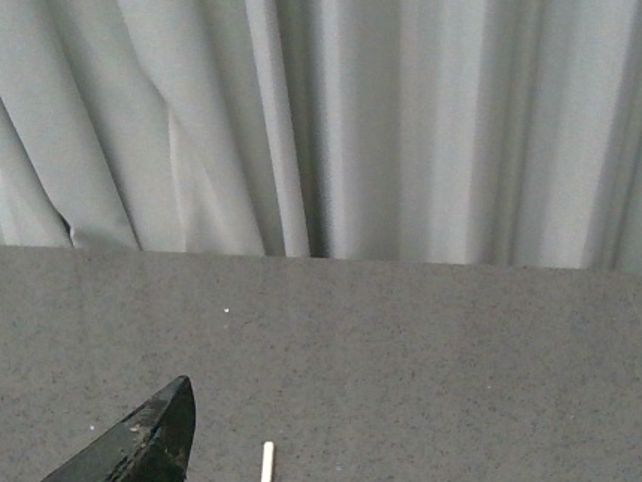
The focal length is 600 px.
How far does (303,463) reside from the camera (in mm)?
439

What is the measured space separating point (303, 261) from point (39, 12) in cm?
36.0

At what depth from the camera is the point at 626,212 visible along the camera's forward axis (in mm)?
655

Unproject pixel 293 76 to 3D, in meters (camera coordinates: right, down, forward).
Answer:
(-0.027, -0.169, 0.622)

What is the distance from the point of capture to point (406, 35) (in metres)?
0.594

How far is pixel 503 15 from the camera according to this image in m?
0.552

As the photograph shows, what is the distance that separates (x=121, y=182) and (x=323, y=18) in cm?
30.8

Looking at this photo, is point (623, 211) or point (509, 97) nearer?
point (509, 97)

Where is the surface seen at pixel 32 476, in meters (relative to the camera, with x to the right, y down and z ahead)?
(-0.211, 0.173, 0.449)

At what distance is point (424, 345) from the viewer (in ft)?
1.803

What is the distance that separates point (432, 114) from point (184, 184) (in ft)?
0.933

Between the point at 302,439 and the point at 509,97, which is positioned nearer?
the point at 302,439

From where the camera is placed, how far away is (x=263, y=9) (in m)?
0.561

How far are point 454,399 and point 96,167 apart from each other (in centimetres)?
46.6

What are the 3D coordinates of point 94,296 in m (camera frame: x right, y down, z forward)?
(-0.238, 0.059, 0.653)

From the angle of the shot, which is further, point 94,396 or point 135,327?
point 135,327

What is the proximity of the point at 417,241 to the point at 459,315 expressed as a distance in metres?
0.139

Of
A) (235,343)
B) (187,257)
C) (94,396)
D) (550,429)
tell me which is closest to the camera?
(550,429)

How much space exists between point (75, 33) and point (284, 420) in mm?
443

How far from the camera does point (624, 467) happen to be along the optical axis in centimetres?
41.0

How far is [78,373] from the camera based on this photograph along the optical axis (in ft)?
1.790

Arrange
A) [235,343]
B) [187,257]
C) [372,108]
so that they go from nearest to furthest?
[235,343] < [372,108] < [187,257]

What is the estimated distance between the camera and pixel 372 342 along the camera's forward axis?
55.7cm
